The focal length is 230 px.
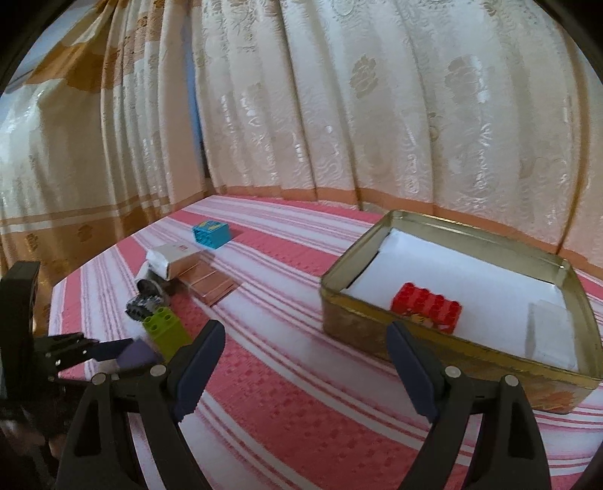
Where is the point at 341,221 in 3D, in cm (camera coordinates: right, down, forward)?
(6.6, -6.8, 40.7)

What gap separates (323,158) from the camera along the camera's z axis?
0.42m

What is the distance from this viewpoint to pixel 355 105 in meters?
0.36

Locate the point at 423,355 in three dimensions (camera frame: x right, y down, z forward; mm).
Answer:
(47, 38, 77)

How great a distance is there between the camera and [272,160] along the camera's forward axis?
510 millimetres

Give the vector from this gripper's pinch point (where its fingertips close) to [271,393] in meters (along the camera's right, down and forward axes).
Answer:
(-0.026, 0.065, 0.025)

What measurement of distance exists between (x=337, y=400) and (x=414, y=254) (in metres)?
0.21

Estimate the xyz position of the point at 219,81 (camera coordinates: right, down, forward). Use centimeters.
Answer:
(-21.7, -45.7, 43.4)

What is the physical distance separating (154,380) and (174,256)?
0.785 feet

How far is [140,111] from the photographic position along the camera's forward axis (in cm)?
63.6

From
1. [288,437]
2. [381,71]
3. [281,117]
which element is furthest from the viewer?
[281,117]

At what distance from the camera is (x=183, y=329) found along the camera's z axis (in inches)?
7.08

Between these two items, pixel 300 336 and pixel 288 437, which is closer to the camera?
pixel 288 437

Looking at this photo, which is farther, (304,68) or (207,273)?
(304,68)

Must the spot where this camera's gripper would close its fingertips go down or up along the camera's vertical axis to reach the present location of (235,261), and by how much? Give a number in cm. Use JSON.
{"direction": "up", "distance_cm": 3.4}

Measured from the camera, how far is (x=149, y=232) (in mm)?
481

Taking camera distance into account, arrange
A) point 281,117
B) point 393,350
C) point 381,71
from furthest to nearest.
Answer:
point 281,117 → point 381,71 → point 393,350

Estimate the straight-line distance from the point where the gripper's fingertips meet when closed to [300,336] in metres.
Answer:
0.08

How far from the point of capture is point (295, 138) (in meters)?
0.43

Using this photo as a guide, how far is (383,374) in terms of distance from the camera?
6.23 inches

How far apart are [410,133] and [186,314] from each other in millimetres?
407

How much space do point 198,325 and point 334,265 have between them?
153 mm

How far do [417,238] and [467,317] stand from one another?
0.481 feet

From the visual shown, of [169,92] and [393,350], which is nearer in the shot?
[393,350]

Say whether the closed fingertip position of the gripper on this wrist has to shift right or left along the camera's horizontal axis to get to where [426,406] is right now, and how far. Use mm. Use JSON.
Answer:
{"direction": "right", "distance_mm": 42}

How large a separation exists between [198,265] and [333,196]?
0.30m

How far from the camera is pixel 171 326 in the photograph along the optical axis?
0.17m
